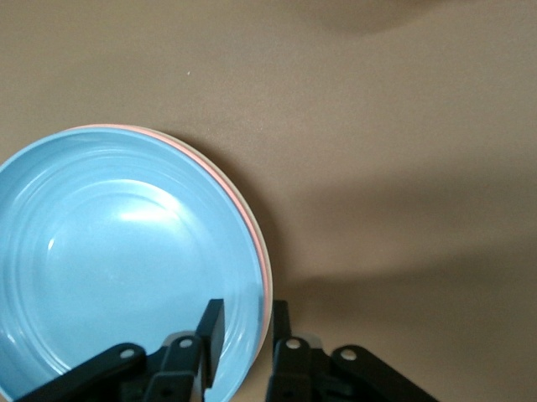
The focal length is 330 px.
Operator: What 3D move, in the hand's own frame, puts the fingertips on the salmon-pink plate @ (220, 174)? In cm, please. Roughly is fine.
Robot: Roughly 2 centimetres left, 7 centimetres up and 3 centimetres forward.
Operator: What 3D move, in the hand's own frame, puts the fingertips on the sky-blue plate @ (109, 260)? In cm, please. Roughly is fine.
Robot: Roughly 10 centimetres left, 1 centimetre up and 6 centimetres forward.
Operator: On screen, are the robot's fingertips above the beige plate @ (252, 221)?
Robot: No.
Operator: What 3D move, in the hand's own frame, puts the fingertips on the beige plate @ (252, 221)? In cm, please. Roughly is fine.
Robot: Roughly 0 centimetres right, 5 centimetres up and 3 centimetres forward.
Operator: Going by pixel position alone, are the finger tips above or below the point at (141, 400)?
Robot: In the photo, the finger tips are above the point at (141, 400).
